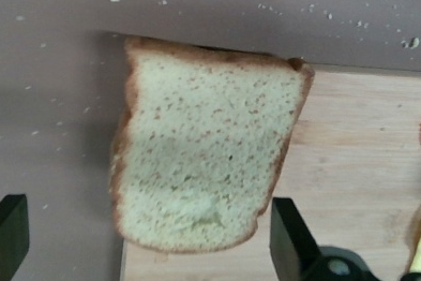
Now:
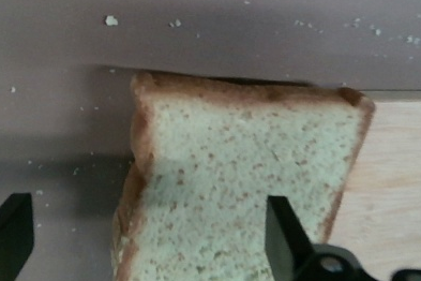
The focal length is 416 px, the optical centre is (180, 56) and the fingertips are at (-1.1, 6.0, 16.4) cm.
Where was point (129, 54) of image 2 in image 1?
[127, 24]
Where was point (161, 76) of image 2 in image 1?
[147, 39]
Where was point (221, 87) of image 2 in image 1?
[190, 49]
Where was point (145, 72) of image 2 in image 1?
[137, 36]
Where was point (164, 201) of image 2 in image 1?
[145, 131]
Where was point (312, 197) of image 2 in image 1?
[263, 141]
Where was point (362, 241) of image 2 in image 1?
[316, 189]
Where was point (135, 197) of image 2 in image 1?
[124, 126]
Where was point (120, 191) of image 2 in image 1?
[117, 123]
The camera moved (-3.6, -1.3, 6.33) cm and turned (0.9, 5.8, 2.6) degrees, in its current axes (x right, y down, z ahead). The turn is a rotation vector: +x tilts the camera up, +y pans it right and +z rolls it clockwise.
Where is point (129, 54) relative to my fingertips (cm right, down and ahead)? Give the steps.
Match in image 1: (127, 24)
Lens distortion: small
Without the rotation = (127, 24) rotated by (-0.9, -5.8, -2.6) degrees = (82, 33)
Parallax in x = 82 - 129 = -47 px
Pixels from centre = 82 - 180 = -98 px
Depth = (focal length * move right - pixels from centre * move ahead) / parallax = (416 * (-3.6) - (-98) * 6.33) / (-47) = (-1497.6 - (-620.34)) / (-47) = -877.26 / (-47) = 18.7 cm
Right of the camera = (x - centre x) * depth / focal length = (129 - 180) * 18.7 / 416 = -2.3 cm
Down from the camera = (y - centre y) * depth / focal length = (54 - 56) * 18.7 / 416 = -0.1 cm
Offset = (right, down, depth) - fingertips = (-2.3, -0.1, 18.7) - (-1.1, 6.0, 16.4) = (-1.2, -6.1, 2.3) cm
If I closed now, would that point be between the fingertips? no
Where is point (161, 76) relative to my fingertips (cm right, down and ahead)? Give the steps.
Match in image 1: (147, 39)
Lens distortion: small
Without the rotation = (147, 39) rotated by (-0.9, -5.8, -2.6) degrees = (104, 48)
Parallax in x = 104 - 161 = -57 px
Pixels from centre = 104 - 180 = -76 px
Depth = (focal length * move right - pixels from centre * move ahead) / parallax = (416 * (-3.6) - (-76) * 6.33) / (-57) = (-1497.6 - (-481.08)) / (-57) = -1016.52 / (-57) = 17.8 cm
Right of the camera = (x - centre x) * depth / focal length = (161 - 180) * 17.8 / 416 = -0.8 cm
Down from the camera = (y - centre y) * depth / focal length = (76 - 56) * 17.8 / 416 = 0.9 cm
Offset = (right, down, depth) - fingertips = (-0.8, 0.9, 17.8) - (-1.1, 6.0, 16.4) = (0.3, -5.1, 1.4) cm
If I closed now, would that point be between the fingertips? no
